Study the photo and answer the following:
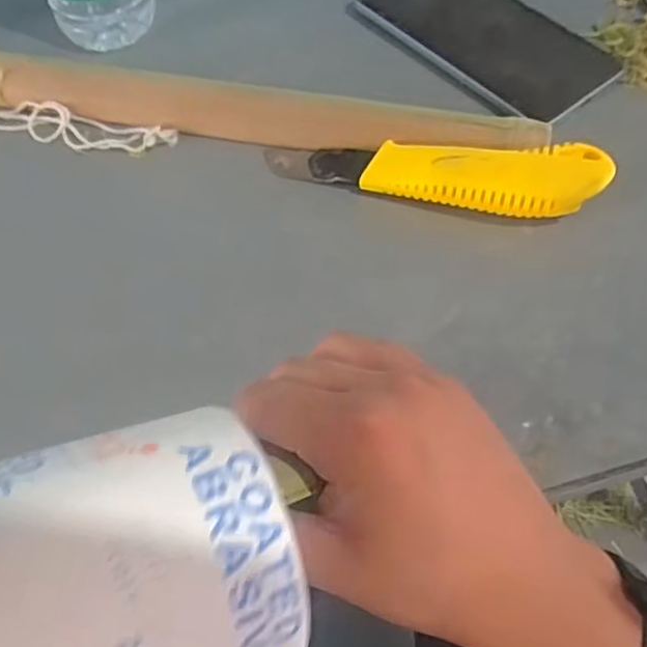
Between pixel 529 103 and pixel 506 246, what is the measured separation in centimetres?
10.0

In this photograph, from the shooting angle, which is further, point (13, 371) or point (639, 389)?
point (13, 371)

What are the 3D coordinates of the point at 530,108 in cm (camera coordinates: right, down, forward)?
(11.4, -11.7, 37.0)

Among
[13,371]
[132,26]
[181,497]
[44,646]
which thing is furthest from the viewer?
[13,371]

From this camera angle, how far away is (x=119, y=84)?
1.252 feet

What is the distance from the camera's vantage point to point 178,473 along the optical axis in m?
0.157

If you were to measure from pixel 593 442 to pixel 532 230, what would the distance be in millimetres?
113

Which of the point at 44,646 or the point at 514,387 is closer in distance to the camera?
the point at 44,646

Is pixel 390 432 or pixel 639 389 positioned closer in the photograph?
pixel 390 432

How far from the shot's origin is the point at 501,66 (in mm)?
392

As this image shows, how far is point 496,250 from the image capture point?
1.063ft

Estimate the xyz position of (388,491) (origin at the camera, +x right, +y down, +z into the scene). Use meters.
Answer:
(0.020, 0.053, 0.197)

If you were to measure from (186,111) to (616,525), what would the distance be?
1.003 meters

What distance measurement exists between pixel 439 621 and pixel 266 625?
0.069m

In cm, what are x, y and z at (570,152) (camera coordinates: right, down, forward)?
(12.1, -8.2, 32.6)

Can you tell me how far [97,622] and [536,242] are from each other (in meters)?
0.267

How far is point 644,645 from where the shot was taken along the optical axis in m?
0.212

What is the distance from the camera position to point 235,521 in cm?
15.5

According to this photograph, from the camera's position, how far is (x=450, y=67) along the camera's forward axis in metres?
0.388

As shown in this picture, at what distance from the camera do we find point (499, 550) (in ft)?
0.654

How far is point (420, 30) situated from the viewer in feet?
1.343

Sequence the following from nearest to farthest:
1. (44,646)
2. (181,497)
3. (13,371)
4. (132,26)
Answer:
(44,646) < (181,497) < (132,26) < (13,371)

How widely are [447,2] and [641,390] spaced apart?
272mm
